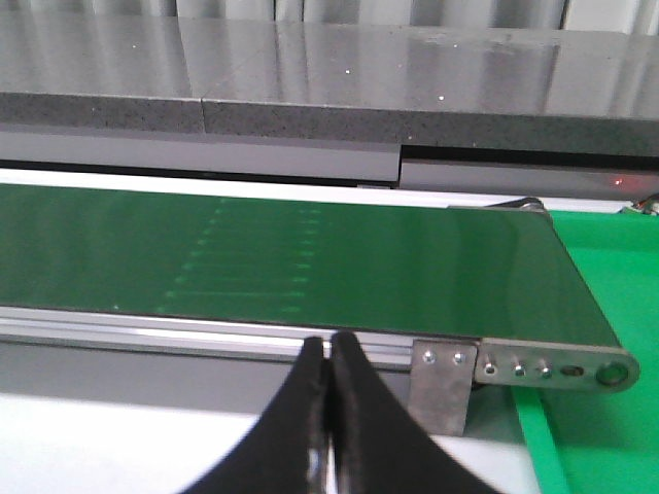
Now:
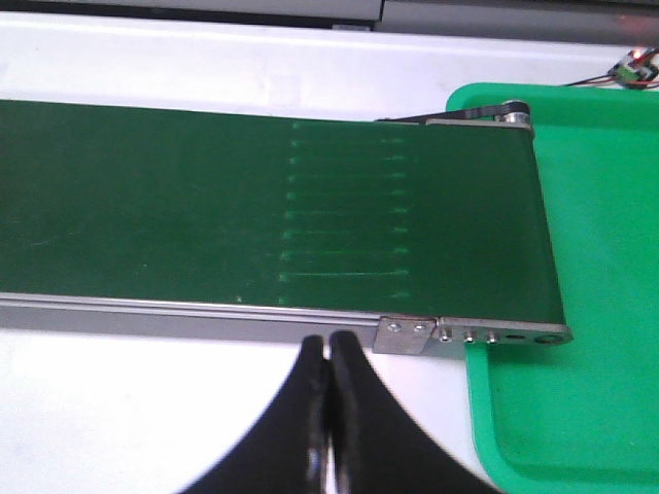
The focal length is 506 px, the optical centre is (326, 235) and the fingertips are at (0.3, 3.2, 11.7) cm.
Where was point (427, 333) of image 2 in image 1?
[469, 373]
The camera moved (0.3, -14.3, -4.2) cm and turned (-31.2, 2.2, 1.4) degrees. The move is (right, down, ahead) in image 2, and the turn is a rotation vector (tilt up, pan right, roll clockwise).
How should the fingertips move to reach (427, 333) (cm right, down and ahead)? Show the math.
In image 1: (469, 373)
Lens distortion: small
With the camera's turn undone = (469, 373) rotated by (31.2, -2.2, -1.4) degrees = (448, 87)
Disparity in y = 87 - 333 = -246 px
Pixels from centre = 87 - 235 = -148 px
Depth = (focal length * move down - pixels from centre * move ahead) / disparity = (506 * (-14.3) - (-148) * (-4.2)) / (-246) = (-7235.8 - 621.6) / (-246) = -7857.4 / (-246) = 31.9 cm
Right of the camera = (x - centre x) * depth / focal length = (427 - 326) * 31.9 / 506 = 6.4 cm
Down from the camera = (y - centre y) * depth / focal length = (333 - 235) * 31.9 / 506 = 6.2 cm
Offset = (right, down, depth) - fingertips = (6.4, 6.2, 31.9) - (0.3, 3.2, 11.7) = (6.1, 3.0, 20.2) cm
Would the fingertips close on that exact spot? no
